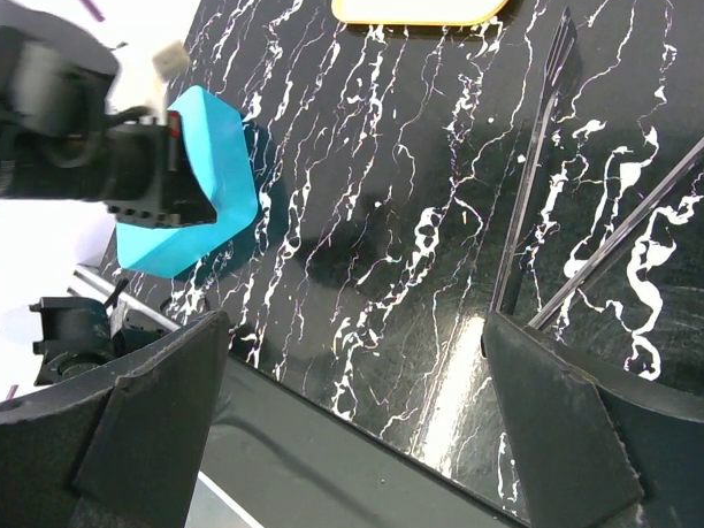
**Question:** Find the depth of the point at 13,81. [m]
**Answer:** 0.252 m.

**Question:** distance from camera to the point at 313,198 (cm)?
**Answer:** 48.4 cm.

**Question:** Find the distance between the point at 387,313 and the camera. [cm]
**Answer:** 40.1 cm.

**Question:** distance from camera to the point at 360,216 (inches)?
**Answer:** 17.4 in.

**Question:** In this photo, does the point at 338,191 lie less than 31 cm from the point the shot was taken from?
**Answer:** No.

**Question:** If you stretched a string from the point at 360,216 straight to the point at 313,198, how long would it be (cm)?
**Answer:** 6.9 cm.

